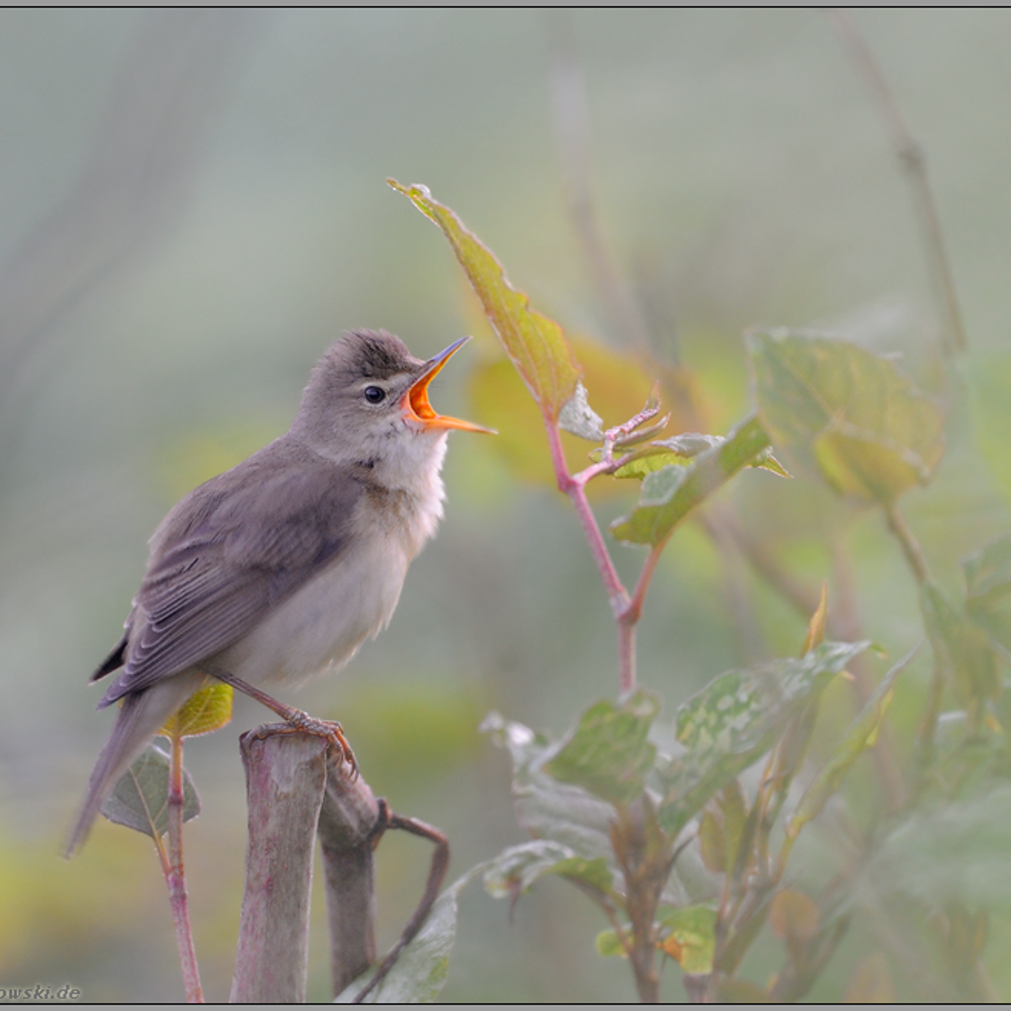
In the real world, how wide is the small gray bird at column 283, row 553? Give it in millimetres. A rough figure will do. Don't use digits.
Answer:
Forty-two millimetres.
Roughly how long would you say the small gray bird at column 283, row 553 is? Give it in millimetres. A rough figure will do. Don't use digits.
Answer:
One hundred twenty millimetres.
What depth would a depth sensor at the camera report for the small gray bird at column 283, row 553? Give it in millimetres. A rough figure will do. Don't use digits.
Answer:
Three hundred millimetres.
